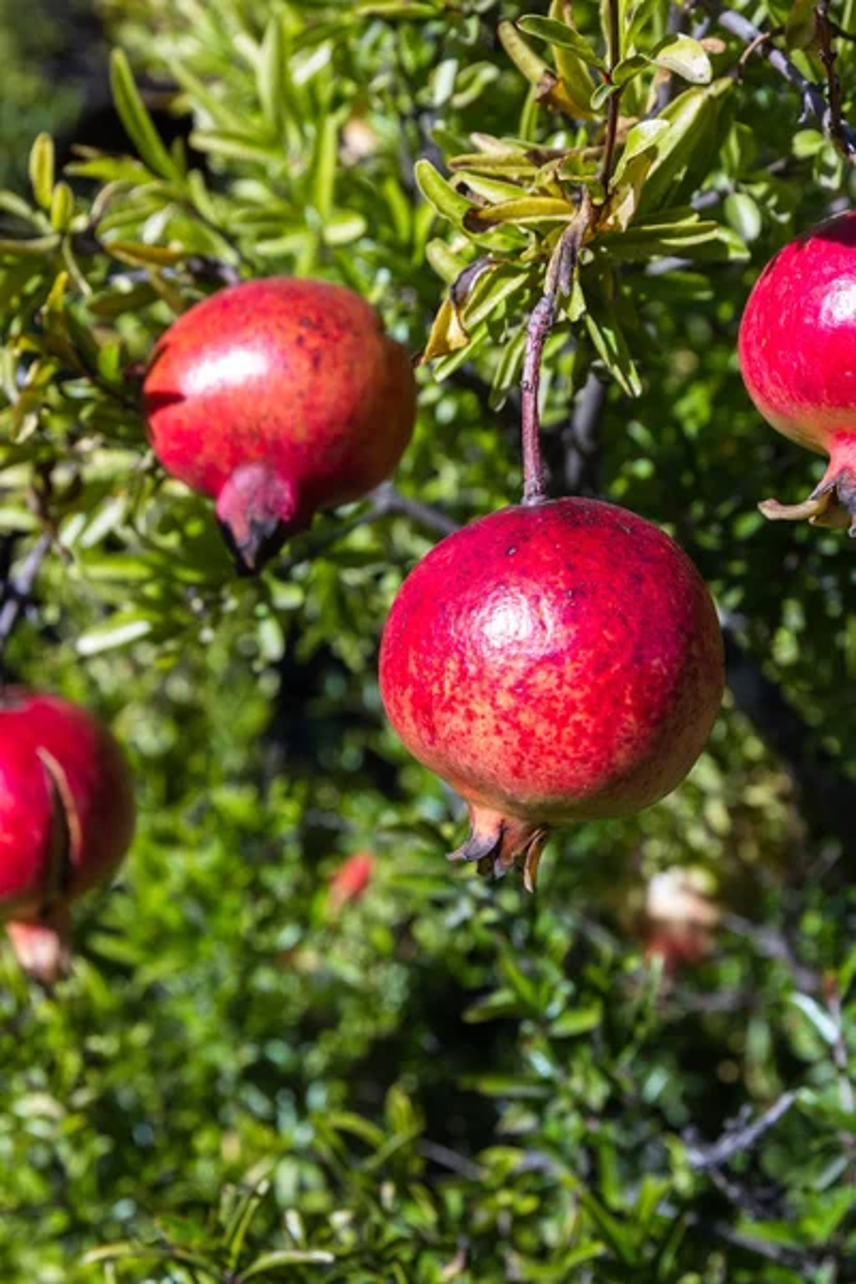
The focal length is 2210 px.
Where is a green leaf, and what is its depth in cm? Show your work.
Pixel: (683, 144)
Edges: (647, 212), (720, 80)
Span in the image = sqrt((720 - 647)^2 + (212 - 80)^2) = 151 px
Actual span ≈ 4.2 cm
Depth = focal length * actual span / span in the image = 2210 * 4.2 / 151 = 61.5 cm
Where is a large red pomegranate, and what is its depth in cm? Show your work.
Pixel: (553, 670)
Edges: (459, 859), (634, 516)
Span in the image = sqrt((634 - 459)^2 + (859 - 516)^2) = 385 px
Actual span ≈ 9.5 cm
Depth = focal length * actual span / span in the image = 2210 * 9.5 / 385 = 54.5 cm
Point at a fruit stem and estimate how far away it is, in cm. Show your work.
Pixel: (540, 339)
Edges: (523, 501), (583, 191)
Span in the image = sqrt((583 - 523)^2 + (501 - 191)^2) = 316 px
Actual span ≈ 8.0 cm
Depth = focal length * actual span / span in the image = 2210 * 8.0 / 316 = 55.9 cm
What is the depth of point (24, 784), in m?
0.734
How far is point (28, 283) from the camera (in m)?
0.749
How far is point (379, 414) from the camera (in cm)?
65.8
